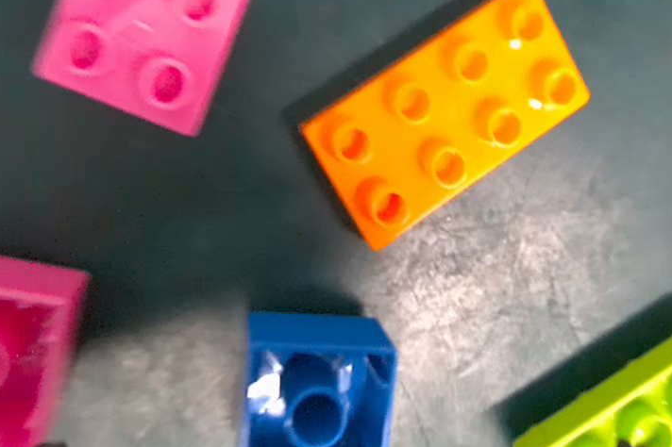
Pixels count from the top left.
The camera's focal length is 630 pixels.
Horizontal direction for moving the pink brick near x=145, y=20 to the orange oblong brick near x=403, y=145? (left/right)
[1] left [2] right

2

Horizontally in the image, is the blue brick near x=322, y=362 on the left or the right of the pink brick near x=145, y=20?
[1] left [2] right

2

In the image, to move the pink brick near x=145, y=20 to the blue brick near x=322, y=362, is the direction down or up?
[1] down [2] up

1

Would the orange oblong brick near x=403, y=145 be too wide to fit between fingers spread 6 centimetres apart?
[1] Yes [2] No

2

